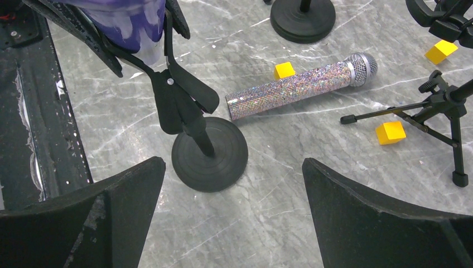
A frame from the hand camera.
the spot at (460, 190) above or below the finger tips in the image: below
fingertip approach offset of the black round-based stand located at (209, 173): 9cm
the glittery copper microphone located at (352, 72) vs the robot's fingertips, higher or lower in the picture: higher
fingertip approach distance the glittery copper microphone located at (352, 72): 21cm
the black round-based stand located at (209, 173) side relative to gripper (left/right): left
